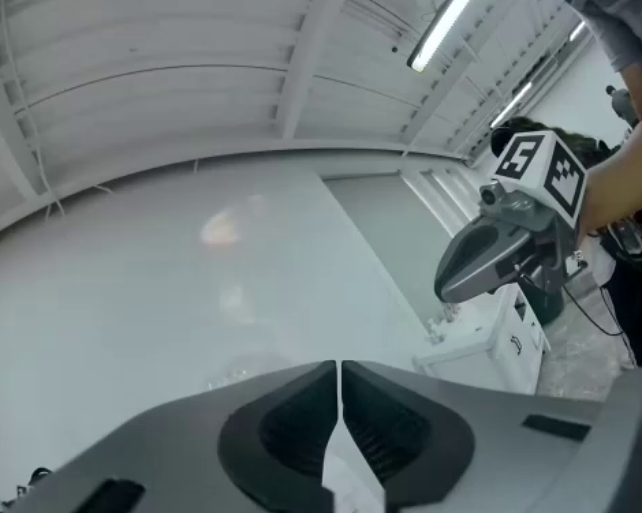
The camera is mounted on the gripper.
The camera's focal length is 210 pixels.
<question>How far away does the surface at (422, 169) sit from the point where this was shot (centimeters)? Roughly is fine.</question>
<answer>The surface at (422, 169) is at a depth of 272 centimeters.</answer>
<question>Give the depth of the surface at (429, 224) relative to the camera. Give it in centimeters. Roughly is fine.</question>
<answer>Relative to the camera, the surface at (429, 224) sits at a depth of 215 centimeters.</answer>
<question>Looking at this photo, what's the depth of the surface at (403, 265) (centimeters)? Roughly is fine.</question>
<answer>The surface at (403, 265) sits 164 centimeters from the camera.</answer>
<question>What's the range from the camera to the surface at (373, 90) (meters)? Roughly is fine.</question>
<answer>In this image, the depth of the surface at (373, 90) is roughly 1.61 meters.</answer>
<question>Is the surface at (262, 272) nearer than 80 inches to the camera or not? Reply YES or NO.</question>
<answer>YES.</answer>
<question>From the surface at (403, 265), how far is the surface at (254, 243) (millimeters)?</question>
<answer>The vector from the surface at (403, 265) to the surface at (254, 243) has a length of 1182 millimeters.</answer>
